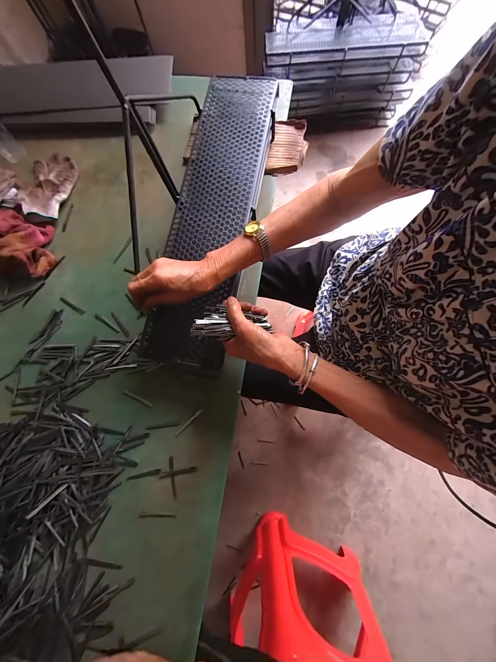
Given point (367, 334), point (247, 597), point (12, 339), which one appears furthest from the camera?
point (247, 597)

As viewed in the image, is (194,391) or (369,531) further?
(369,531)

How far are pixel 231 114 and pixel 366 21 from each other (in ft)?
3.725

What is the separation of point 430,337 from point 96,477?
0.554 metres

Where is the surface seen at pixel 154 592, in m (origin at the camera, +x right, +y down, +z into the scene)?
(-0.149, 0.415, 0.377)

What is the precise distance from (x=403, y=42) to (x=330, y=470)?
174.7 cm

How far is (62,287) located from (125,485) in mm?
422

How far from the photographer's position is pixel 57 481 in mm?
422

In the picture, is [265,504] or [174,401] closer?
[174,401]

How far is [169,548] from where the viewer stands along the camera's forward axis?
0.387 metres

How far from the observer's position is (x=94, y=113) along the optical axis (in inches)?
22.62

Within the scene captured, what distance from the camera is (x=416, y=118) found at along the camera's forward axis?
0.724 feet

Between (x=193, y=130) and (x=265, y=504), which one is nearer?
(x=193, y=130)

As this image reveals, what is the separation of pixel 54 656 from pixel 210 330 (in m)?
0.573

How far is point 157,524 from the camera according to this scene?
40.4 cm

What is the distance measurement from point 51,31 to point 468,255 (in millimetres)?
1572

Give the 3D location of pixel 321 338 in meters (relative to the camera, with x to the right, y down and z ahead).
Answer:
(0.153, 0.015, 0.497)

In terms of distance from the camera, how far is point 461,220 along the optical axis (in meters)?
0.186

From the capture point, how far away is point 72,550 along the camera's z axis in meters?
0.407

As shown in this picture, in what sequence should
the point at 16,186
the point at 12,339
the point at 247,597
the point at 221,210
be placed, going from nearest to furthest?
1. the point at 221,210
2. the point at 12,339
3. the point at 16,186
4. the point at 247,597

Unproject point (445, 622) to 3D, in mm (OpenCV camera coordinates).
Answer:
(707, 1039, 848)

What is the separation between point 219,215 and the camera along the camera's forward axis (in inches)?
17.40

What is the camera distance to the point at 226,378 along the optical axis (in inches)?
17.70
